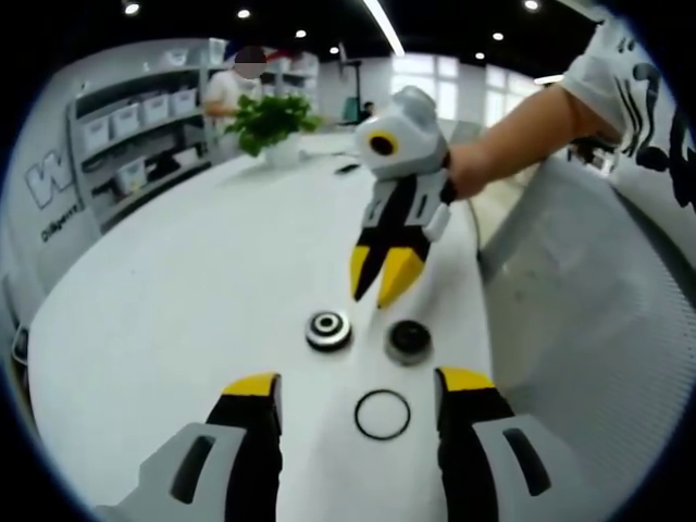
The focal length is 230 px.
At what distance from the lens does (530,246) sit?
0.23 meters

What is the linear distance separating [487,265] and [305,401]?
0.30m

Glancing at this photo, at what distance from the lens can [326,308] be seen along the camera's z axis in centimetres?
24.4

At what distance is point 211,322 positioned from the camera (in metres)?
0.23

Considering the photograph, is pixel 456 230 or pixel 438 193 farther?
pixel 456 230

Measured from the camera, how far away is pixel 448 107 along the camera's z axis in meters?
3.57

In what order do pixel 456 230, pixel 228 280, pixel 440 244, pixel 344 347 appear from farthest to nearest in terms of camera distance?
pixel 456 230
pixel 440 244
pixel 228 280
pixel 344 347

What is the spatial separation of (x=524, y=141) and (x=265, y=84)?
3.68 meters

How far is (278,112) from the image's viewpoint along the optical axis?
23.85 inches

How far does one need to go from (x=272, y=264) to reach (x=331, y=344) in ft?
0.55

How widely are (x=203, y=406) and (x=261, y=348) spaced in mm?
84

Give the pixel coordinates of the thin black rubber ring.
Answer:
(384, 414)

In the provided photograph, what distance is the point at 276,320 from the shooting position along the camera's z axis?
231 mm

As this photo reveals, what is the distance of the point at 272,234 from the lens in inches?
14.78

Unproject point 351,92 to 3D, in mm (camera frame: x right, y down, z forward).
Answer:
(-48, -3514, 3680)

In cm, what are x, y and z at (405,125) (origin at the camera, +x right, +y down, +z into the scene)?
(4.1, -11.6, 16.0)

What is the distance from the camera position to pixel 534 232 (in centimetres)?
22.4

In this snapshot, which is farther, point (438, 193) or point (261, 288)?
point (261, 288)
